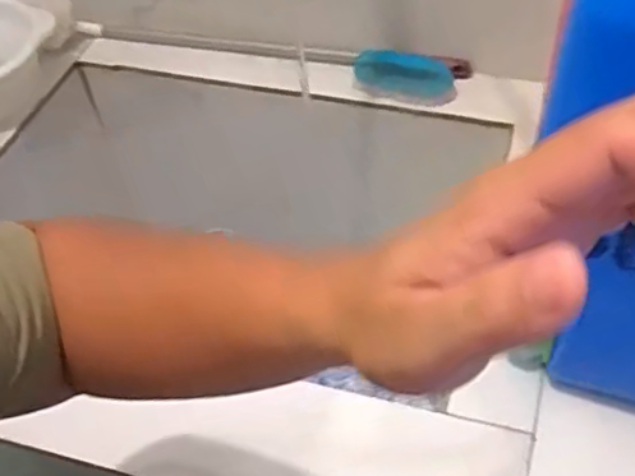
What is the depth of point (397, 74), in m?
0.899
